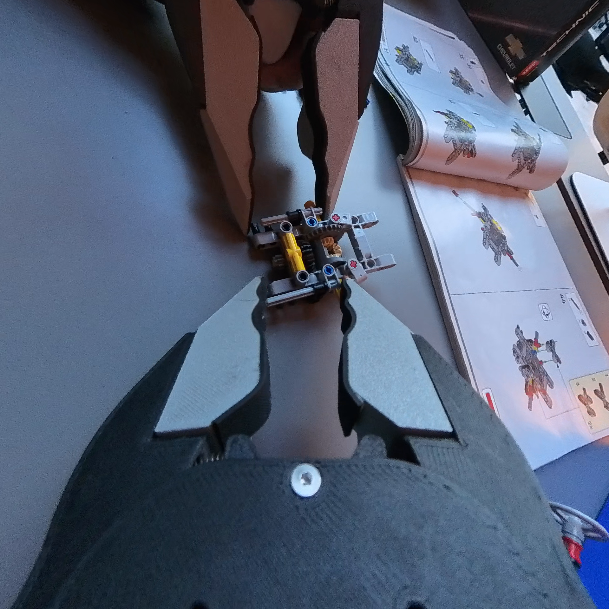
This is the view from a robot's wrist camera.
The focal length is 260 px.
Input: Please determine how far apart the spot at x=30, y=548 and the dark product box at x=533, y=33 are. Use a full sentence.
Output: The straight-line distance between the spot at x=30, y=548 and the dark product box at x=533, y=33 is 67.7 cm.
Input: Please determine how far apart the spot at x=129, y=591 and the spot at x=169, y=210 are. Use a full sentence.
Output: The straight-line distance between the spot at x=129, y=591 and the spot at x=169, y=210 is 16.1 cm.
Input: Please determine how far apart the spot at x=507, y=388 and the spot at x=487, y=240 are. Use a full sentence.
Output: The straight-line distance between the spot at x=507, y=388 and the spot at x=487, y=240 is 13.5 cm.
Input: Please determine how far apart the spot at x=392, y=187 and the spot at x=564, y=189 are. Use a full sentence.
Output: The straight-line distance between the spot at x=392, y=187 and the spot at x=564, y=189 is 30.3 cm.
Input: Which is closest to the camera between the dark product box at x=533, y=33 and the spot at x=30, y=548? Use a full sentence.
Output: Comparing how far the dark product box at x=533, y=33 and the spot at x=30, y=548 are from the camera, the nearer is the spot at x=30, y=548.
Input: Depth estimate for the spot at x=392, y=187, please. Use a full sentence.
Output: In camera coordinates, the spot at x=392, y=187 has a depth of 22.7 cm.
Input: Which is nearer to us in this shot, the spot at x=129, y=591 or the spot at x=507, y=388? Use a full sentence.
Output: When the spot at x=129, y=591 and the spot at x=507, y=388 are compared by distance to the camera, the closer is the spot at x=129, y=591.
Input: Find out if the spot at x=169, y=210 is farther than 30 cm from the camera
Reply YES or NO.
Output: NO
